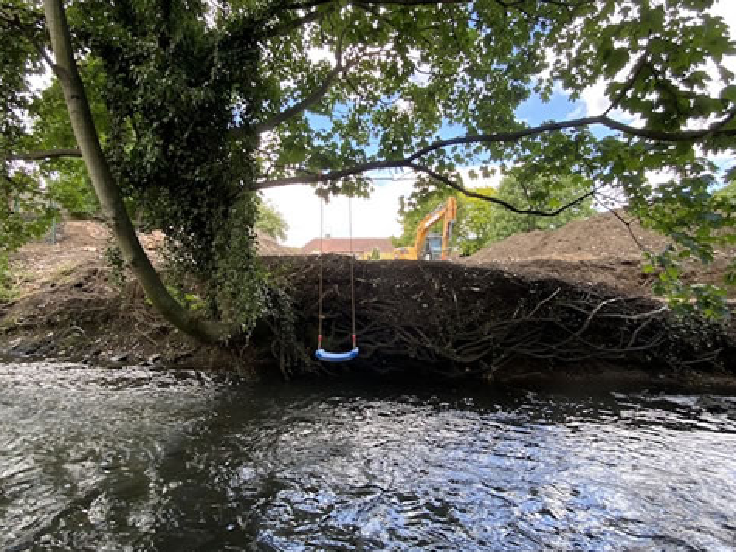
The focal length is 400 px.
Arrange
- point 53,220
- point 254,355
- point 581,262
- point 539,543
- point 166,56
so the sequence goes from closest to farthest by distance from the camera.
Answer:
point 539,543, point 166,56, point 53,220, point 254,355, point 581,262

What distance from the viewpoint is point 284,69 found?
592 centimetres

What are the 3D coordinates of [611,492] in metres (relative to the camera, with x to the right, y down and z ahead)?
(2.30, 2.05, 3.70)

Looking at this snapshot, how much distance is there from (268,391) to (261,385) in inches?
18.5

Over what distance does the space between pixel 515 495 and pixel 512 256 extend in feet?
56.7

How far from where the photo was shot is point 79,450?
14.1 ft

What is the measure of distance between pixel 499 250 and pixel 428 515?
19243 mm

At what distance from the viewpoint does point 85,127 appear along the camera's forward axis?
160 inches

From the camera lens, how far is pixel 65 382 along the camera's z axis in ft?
23.2

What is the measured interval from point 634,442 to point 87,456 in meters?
6.39

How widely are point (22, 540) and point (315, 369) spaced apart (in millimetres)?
5726

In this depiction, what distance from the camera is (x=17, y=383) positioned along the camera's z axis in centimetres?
683

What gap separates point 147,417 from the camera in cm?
545

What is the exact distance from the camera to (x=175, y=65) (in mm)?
4411

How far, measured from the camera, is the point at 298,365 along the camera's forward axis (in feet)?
27.3

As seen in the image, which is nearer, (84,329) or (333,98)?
(333,98)

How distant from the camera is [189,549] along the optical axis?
9.14 ft

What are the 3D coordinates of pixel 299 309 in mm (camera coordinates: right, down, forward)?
(-1443, 728, 8503)

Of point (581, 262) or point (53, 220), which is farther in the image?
point (581, 262)

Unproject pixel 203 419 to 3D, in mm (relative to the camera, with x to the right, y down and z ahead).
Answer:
(-2274, 1999, 5518)

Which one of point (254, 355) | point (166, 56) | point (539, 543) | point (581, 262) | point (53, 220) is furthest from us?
point (581, 262)

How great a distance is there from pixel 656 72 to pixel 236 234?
429 cm
